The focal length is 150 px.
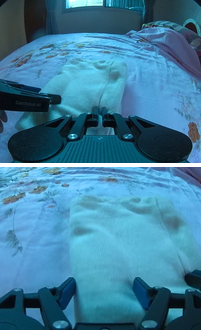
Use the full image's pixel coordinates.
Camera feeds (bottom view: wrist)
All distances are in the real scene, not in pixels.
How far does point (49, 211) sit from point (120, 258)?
0.578 ft

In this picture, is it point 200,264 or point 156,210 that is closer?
point 200,264

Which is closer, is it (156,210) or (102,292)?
(102,292)

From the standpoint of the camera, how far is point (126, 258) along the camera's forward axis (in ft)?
0.599

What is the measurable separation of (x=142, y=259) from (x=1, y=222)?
260 millimetres

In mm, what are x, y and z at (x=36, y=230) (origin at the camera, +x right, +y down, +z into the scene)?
(-105, -29, 233)

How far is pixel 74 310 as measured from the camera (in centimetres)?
13.9

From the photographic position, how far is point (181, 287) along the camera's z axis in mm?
161

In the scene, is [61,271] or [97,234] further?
[97,234]

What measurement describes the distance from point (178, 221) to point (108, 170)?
33.8cm

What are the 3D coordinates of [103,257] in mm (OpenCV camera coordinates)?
(3, 10, 178)

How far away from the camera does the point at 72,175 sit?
1.372 feet

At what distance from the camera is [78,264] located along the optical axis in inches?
6.77

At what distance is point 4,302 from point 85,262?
0.106 m

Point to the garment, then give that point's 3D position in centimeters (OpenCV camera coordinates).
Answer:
(121, 238), at (3.0, -1.4, 20.8)

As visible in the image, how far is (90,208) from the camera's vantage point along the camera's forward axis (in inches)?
9.94

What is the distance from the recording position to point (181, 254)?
0.197 meters

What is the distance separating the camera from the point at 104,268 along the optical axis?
166mm
